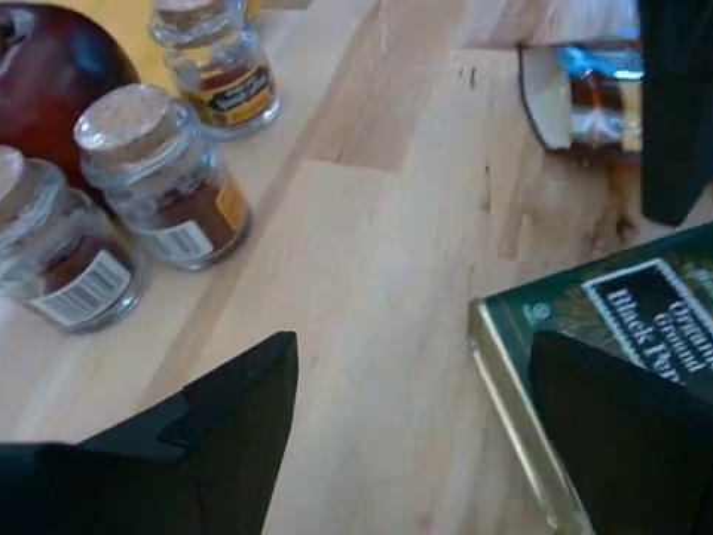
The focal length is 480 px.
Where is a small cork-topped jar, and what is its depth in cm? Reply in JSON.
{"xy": [214, 57], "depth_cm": 18.9}
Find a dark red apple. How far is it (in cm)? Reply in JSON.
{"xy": [25, 60], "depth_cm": 14.9}
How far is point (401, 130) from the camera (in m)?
0.206
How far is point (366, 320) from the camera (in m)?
0.160
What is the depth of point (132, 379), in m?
0.161
